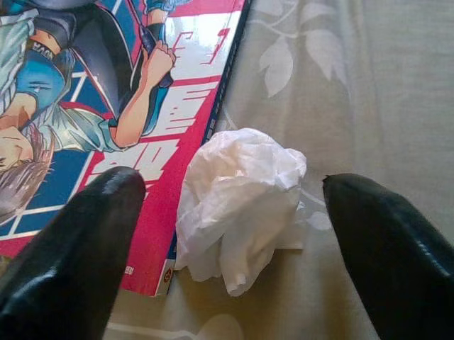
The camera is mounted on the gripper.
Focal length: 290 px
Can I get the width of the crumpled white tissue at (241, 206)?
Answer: roughly 2.2 inches
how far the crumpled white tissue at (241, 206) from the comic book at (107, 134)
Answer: roughly 3.3 inches
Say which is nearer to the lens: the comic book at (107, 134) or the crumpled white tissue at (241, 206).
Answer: the crumpled white tissue
